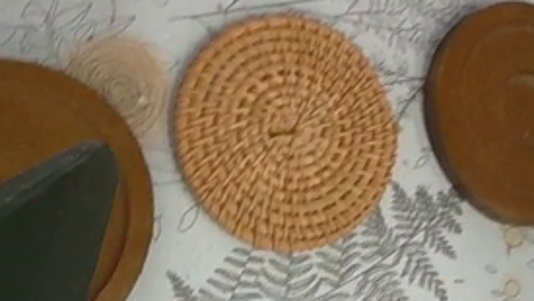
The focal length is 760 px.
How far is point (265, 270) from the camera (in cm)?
30.4
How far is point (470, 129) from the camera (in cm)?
35.0
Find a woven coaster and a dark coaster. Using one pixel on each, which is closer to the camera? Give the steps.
Woven coaster: at (288, 131), depth ≈ 31.4 cm
Dark coaster: at (515, 88), depth ≈ 37.0 cm
Compare the depths: 31.4 < 37.0
Closer to the camera: woven coaster
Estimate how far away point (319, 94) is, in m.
0.323
